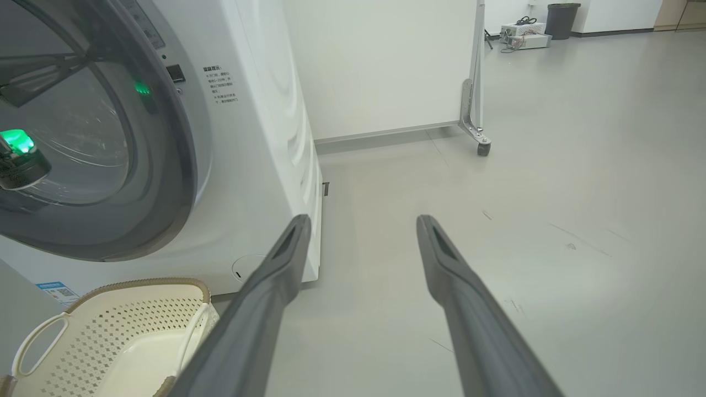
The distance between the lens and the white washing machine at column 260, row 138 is 14.9 in.
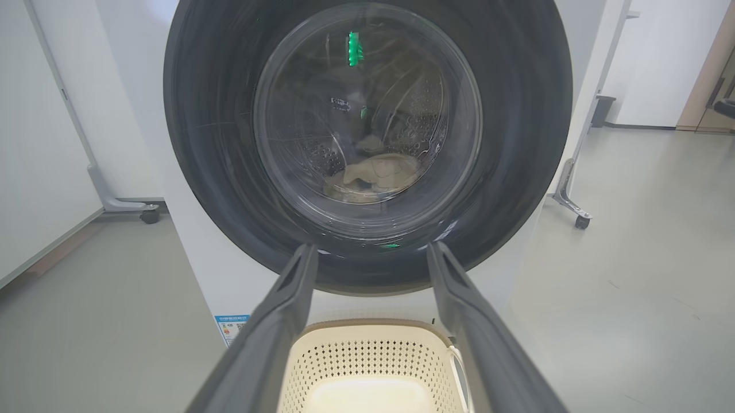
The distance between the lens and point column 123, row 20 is 10.4 in.
